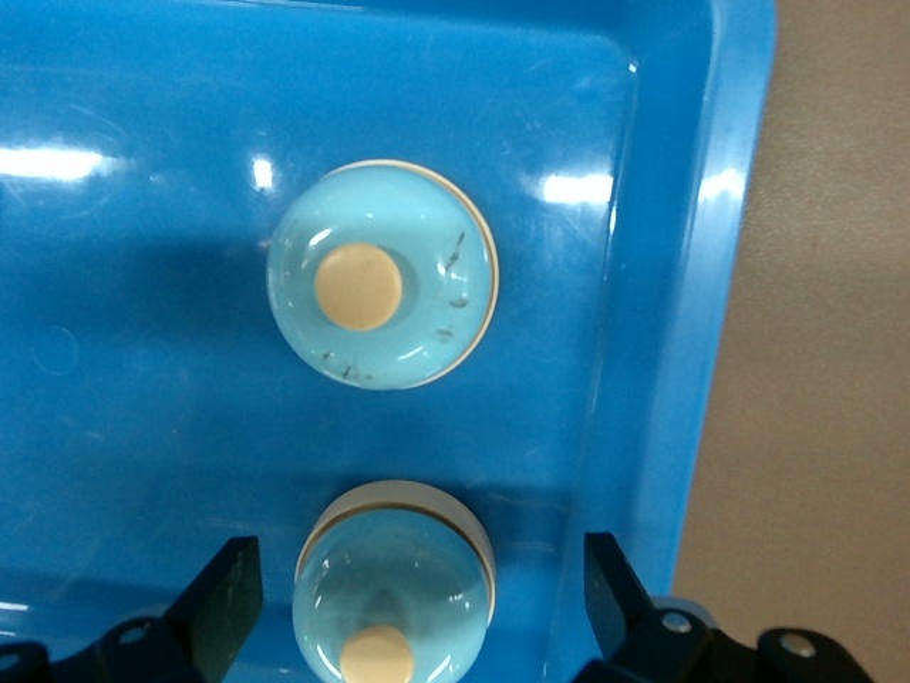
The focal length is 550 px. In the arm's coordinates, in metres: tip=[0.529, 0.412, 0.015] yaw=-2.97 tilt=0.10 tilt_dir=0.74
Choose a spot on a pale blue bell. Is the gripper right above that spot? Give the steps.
Pale blue bell: at (395, 578)
Where the gripper would land: (422, 544)
Offset right in the image ≈ -0.005 m
Offset up in the image ≈ -0.002 m
Image right, in the arm's axes = (cos(yaw), sin(yaw)) = (cos(-2.97), sin(-2.97)) = (-0.985, -0.171)
Image up, in the arm's axes = (-sin(yaw), cos(yaw)) = (0.171, -0.985)
Move = offset right * image right + offset up * image up = -0.005 * (-0.985, -0.171) + (-0.002) * (0.171, -0.985) = (0.005, 0.003) m
New position = tip + move = (0.529, 0.412) + (0.005, 0.003) = (0.534, 0.415) m
Distance to move = sqrt(0.005^2 + 0.003^2) = 0.006 m
Lined up (within 0.02 m)? 0.006 < 0.02, so yes
